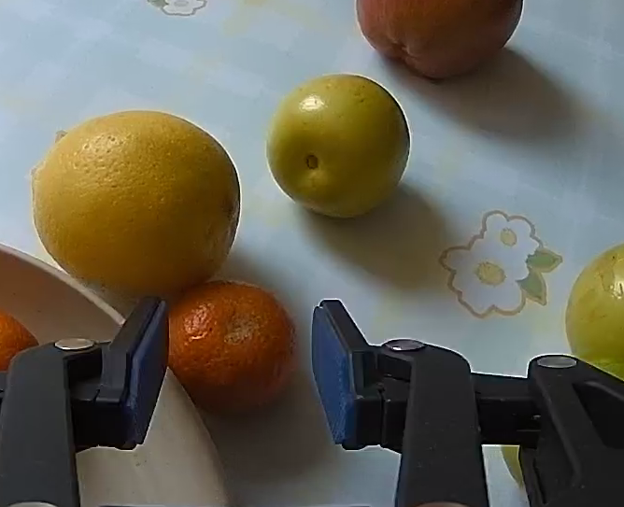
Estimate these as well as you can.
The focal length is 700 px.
Estimate how far from the lens point (350,112) is. Use mm. Leave out the unit. Answer: 212
Which one is closer up, point (134,35) or point (303,485)? Answer: point (303,485)
Point (460,261) — depth in mm? Leave out the unit. Answer: 238
Estimate how far from the lens point (251,311) is. Use mm. Leave out the unit. Answer: 184
What's the camera's distance to point (416,110) in mm? Leave out the unit. Answer: 276
